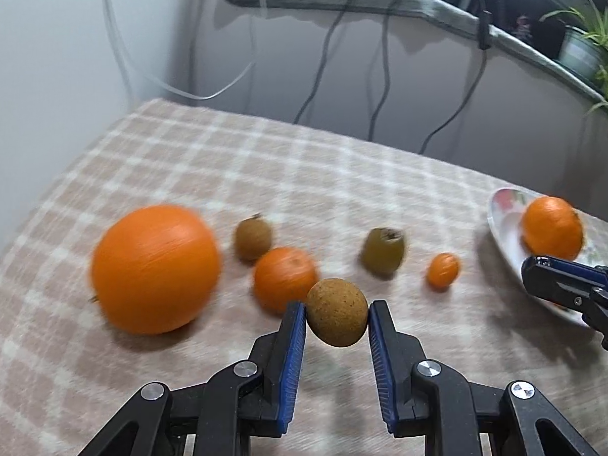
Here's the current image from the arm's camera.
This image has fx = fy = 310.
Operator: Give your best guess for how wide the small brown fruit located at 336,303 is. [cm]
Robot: Looks like 2.3 centimetres.
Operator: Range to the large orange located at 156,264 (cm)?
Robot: Somewhere near 12.3 centimetres.
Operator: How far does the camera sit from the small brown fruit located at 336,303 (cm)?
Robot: Maybe 11.1 centimetres.
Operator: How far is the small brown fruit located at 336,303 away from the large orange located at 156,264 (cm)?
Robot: My estimate is 8.3 centimetres.
